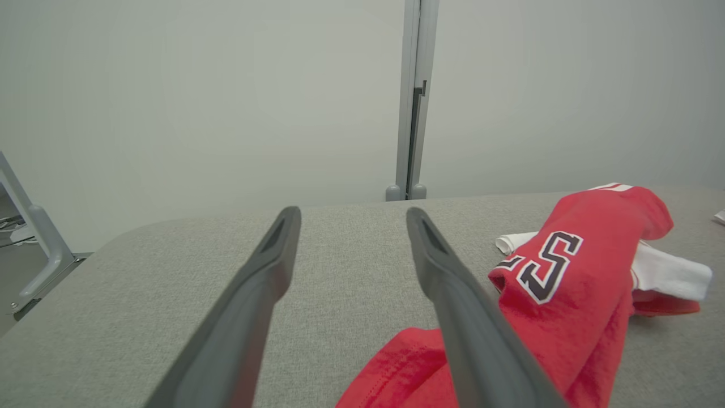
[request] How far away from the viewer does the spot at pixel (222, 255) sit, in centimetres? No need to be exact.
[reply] ~33cm.
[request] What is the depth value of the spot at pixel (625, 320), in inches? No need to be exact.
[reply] ~6in.
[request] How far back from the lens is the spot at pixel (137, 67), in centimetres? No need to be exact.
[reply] ~56cm.
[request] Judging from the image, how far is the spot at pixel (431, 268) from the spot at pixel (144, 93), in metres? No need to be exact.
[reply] ~0.75m.
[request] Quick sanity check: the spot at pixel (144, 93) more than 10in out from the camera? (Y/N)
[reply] Y.
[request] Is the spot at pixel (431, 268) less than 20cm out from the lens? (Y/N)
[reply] Y.
